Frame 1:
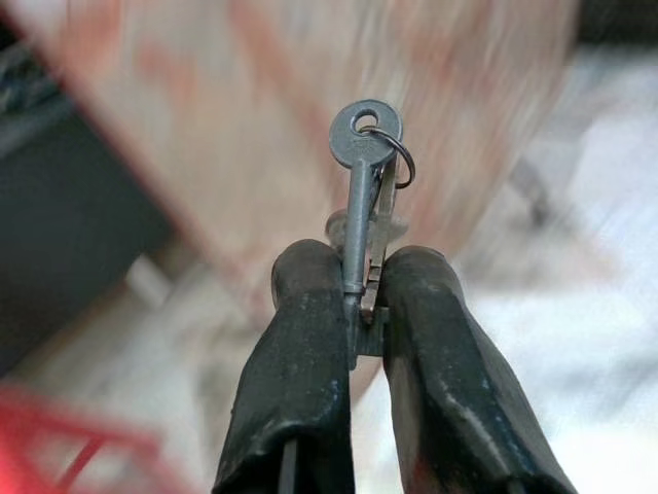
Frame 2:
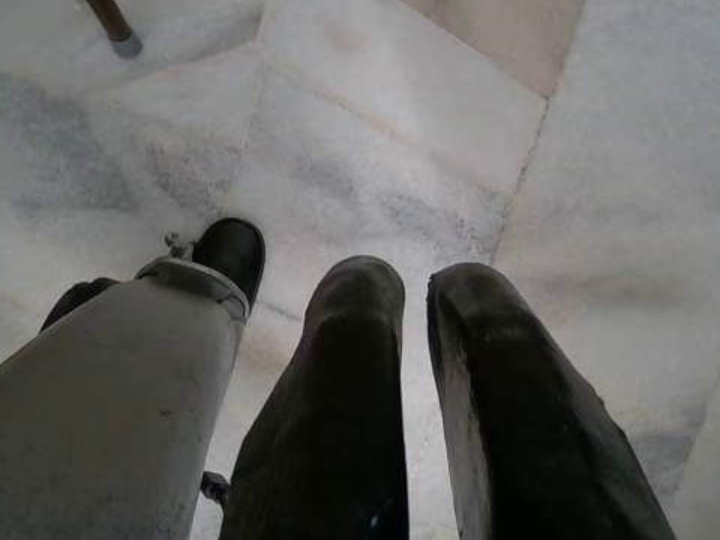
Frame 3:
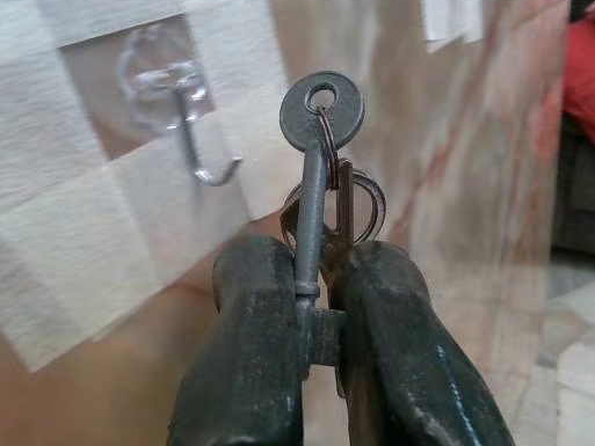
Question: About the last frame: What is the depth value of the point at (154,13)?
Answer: 0.100 m

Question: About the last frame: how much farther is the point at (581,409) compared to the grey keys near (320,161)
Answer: 0.921 m

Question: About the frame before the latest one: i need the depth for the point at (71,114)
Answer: 0.609 m

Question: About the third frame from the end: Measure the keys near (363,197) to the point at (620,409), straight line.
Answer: 0.853 m

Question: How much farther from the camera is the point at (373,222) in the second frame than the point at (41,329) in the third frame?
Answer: 0.561 m

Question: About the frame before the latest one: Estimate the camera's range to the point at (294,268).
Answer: 0.649 m

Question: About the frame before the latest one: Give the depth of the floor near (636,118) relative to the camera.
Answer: 0.653 m

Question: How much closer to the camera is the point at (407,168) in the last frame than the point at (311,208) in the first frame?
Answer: 0.189 m

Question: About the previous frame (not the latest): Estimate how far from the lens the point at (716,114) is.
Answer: 0.662 m

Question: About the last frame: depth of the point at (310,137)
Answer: 0.115 m

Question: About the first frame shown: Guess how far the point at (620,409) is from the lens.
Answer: 0.720 m

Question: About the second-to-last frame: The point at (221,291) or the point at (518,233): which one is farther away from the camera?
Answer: the point at (518,233)

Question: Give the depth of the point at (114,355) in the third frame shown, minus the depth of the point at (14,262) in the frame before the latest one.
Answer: -0.529 m

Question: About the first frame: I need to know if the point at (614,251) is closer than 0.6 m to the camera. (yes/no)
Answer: no

